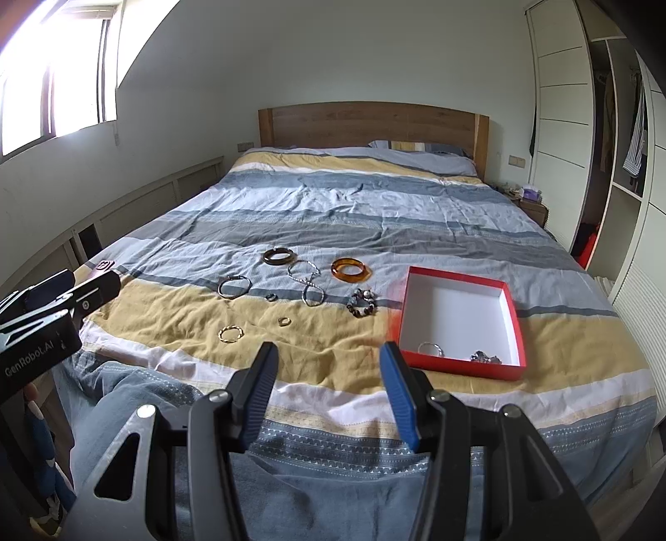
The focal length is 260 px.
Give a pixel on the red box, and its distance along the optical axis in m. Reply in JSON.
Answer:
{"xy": [516, 328], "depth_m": 0.332}

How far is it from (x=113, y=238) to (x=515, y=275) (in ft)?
6.157

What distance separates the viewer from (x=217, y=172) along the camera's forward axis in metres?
2.067

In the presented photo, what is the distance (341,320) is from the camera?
16.18 inches

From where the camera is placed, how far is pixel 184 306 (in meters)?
0.444

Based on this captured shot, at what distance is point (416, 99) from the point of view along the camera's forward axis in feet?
4.916

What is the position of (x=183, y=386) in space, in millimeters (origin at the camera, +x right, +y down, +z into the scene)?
(-192, 139, 274)

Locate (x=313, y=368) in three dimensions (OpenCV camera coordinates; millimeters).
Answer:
(-23, 118, 331)

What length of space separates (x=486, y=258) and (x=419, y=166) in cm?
116.2

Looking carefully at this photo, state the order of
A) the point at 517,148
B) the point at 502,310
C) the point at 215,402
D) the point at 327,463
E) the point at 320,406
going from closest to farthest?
the point at 215,402 < the point at 327,463 < the point at 320,406 < the point at 502,310 < the point at 517,148

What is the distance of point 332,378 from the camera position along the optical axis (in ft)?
1.058

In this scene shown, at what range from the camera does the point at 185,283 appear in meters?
0.503

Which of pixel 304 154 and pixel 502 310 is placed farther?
pixel 304 154

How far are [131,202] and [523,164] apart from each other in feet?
9.681

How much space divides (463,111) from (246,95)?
178.4 cm

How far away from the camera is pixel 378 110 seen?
1585 mm

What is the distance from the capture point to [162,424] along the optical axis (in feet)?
0.203

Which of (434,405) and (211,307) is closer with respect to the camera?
(434,405)
